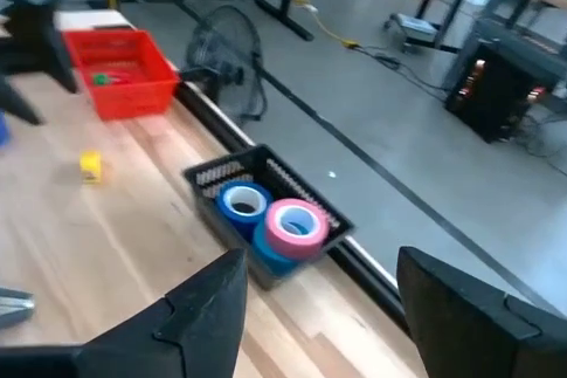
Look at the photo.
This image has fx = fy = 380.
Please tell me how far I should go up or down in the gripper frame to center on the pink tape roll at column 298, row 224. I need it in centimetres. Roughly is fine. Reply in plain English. The gripper's vertical error to the pink tape roll at column 298, row 224, expressed in its own frame, is 11 centimetres down.
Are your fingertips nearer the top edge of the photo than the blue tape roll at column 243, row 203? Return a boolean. False.
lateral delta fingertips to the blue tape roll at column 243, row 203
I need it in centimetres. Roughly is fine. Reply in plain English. Lining my fingers up with the blue tape roll at column 243, row 203 takes a sideways move of 7 centimetres to the left.
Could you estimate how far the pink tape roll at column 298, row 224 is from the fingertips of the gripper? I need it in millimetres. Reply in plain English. Measured from the fingertips, the pink tape roll at column 298, row 224 is 288 millimetres away.
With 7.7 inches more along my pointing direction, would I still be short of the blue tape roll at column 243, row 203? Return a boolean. True
